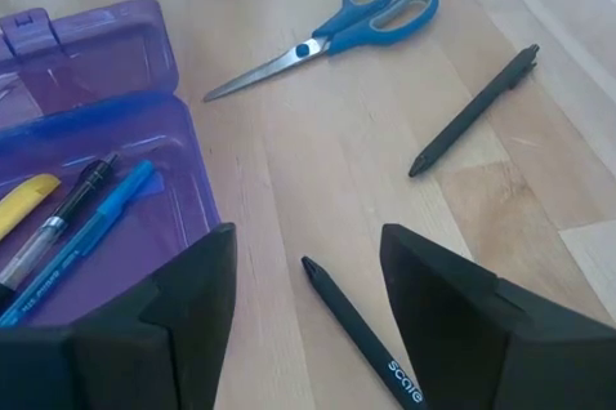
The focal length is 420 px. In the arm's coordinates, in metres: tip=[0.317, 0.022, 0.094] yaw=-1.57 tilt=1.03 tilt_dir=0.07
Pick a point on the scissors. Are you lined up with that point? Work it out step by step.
Scissors: pixel (357, 27)
Going straight down, the gripper lands at: (324, 362)
Gap right in the picture: about 0.039 m
Gap up in the picture: about 0.226 m
Picture right, in the arm's axes = (cos(yaw), sin(yaw)) = (cos(-1.57), sin(-1.57)) = (0.001, -1.000)
Picture up, in the arm's axes = (-sin(yaw), cos(yaw)) = (1.000, 0.001)
Move = gap right * picture right + gap up * picture up = 0.039 * (0.001, -1.000) + 0.226 * (1.000, 0.001) = (0.226, -0.039) m
Target = tip + move = (0.317, 0.022) + (0.226, -0.039) = (0.543, -0.017) m
Length of the move = sqrt(0.226^2 + (-0.039)^2) = 0.229 m
Lined up (within 0.02 m)? 0.229 >= 0.02, so no
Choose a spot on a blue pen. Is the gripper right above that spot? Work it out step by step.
Blue pen: pixel (90, 234)
Going straight down, the gripper lands at: (324, 362)
Gap right in the picture: about -0.121 m
Gap up in the picture: about 0.064 m
Picture right, in the arm's axes = (cos(yaw), sin(yaw)) = (cos(-1.57), sin(-1.57)) = (0.001, -1.000)
Picture up, in the arm's axes = (-sin(yaw), cos(yaw)) = (1.000, 0.001)
Move = gap right * picture right + gap up * picture up = -0.121 * (0.001, -1.000) + 0.064 * (1.000, 0.001) = (0.064, 0.121) m
Target = tip + move = (0.317, 0.022) + (0.064, 0.121) = (0.381, 0.143) m
Length of the move = sqrt(0.064^2 + 0.121^2) = 0.137 m
Lined up (within 0.02 m)? 0.137 >= 0.02, so no
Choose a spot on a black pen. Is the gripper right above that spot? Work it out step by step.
Black pen: pixel (517, 68)
Going straight down, the gripper lands at: (324, 362)
Gap right in the picture: about 0.139 m
Gap up in the picture: about 0.178 m
Picture right, in the arm's axes = (cos(yaw), sin(yaw)) = (cos(-1.57), sin(-1.57)) = (0.001, -1.000)
Picture up, in the arm's axes = (-sin(yaw), cos(yaw)) = (1.000, 0.001)
Move = gap right * picture right + gap up * picture up = 0.139 * (0.001, -1.000) + 0.178 * (1.000, 0.001) = (0.178, -0.139) m
Target = tip + move = (0.317, 0.022) + (0.178, -0.139) = (0.495, -0.117) m
Length of the move = sqrt(0.178^2 + (-0.139)^2) = 0.226 m
Lined up (within 0.02 m)? 0.226 >= 0.02, so no
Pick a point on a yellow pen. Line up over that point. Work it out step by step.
Yellow pen: pixel (34, 190)
Going straight down, the gripper lands at: (324, 362)
Gap right in the picture: about -0.159 m
Gap up in the picture: about 0.090 m
Picture right, in the arm's axes = (cos(yaw), sin(yaw)) = (cos(-1.57), sin(-1.57)) = (0.001, -1.000)
Picture up, in the arm's axes = (-sin(yaw), cos(yaw)) = (1.000, 0.001)
Move = gap right * picture right + gap up * picture up = -0.159 * (0.001, -1.000) + 0.090 * (1.000, 0.001) = (0.090, 0.159) m
Target = tip + move = (0.317, 0.022) + (0.090, 0.159) = (0.407, 0.181) m
Length of the move = sqrt(0.090^2 + 0.159^2) = 0.183 m
Lined up before the move (within 0.02 m)? 0.183 >= 0.02, so no
